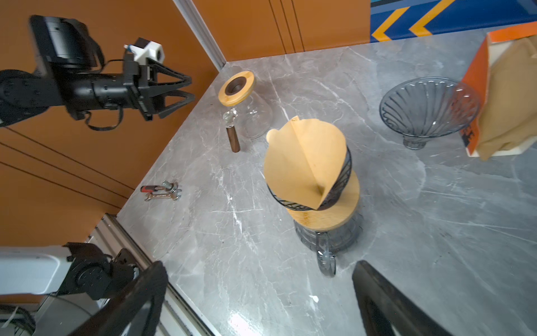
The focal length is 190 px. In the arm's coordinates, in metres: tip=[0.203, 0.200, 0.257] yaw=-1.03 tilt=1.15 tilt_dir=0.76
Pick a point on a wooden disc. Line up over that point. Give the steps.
Wooden disc: pixel (327, 219)
Where the gripper would land: (333, 294)
Error right in the image ~ 0.023 m (as if seen from straight overhead; perspective puts the point's pixel left of the landing spot)
Error up in the image ~ 0.066 m
Image right, in the arm's axes = (cos(yaw), sin(yaw)) = (cos(-1.03), sin(-1.03)) = (0.515, -0.857)
Image up, in the arm's axes = (-sin(yaw), cos(yaw)) = (0.857, 0.515)
Move = error right * image right + error up * image up = 0.023 * (0.515, -0.857) + 0.066 * (0.857, 0.515) = (0.068, 0.014) m
Goal = tip + move = (0.203, 0.200) + (0.068, 0.014) = (0.271, 0.214) m
Length of the move = sqrt(0.068**2 + 0.014**2) = 0.069 m
Lined up before the move (within 0.02 m)? 0.069 >= 0.02, so no
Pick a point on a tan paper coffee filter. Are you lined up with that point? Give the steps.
Tan paper coffee filter: pixel (306, 152)
Where the gripper would land: (333, 294)
Error right in the image ~ 0.019 m (as if seen from straight overhead; perspective puts the point's pixel left of the landing spot)
Error up in the image ~ 0.132 m
Image right, in the arm's axes = (cos(yaw), sin(yaw)) = (cos(-1.03), sin(-1.03)) = (0.515, -0.857)
Image up, in the arm's axes = (-sin(yaw), cos(yaw)) = (0.857, 0.515)
Move = error right * image right + error up * image up = 0.019 * (0.515, -0.857) + 0.132 * (0.857, 0.515) = (0.123, 0.052) m
Goal = tip + move = (0.203, 0.200) + (0.123, 0.052) = (0.326, 0.252) m
Length of the move = sqrt(0.123**2 + 0.052**2) = 0.134 m
Lined up (within 0.02 m)? 0.134 >= 0.02, so no
